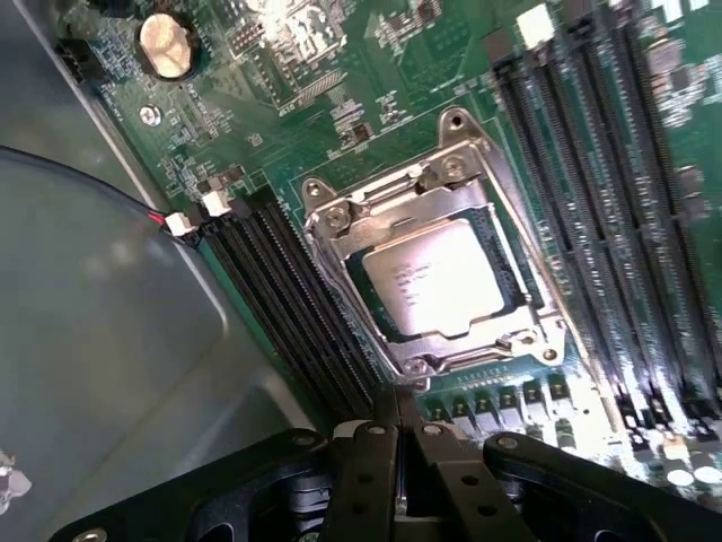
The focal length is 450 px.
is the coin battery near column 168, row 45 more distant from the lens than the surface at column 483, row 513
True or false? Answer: True
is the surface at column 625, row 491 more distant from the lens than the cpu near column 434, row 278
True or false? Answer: False
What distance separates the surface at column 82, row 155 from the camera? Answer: 16.2 centimeters.
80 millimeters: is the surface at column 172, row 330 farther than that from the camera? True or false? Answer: True
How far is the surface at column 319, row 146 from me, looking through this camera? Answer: Roughly 16.0 centimeters.
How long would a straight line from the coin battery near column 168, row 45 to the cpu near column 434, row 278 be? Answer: Around 12.4 centimeters, point to point.
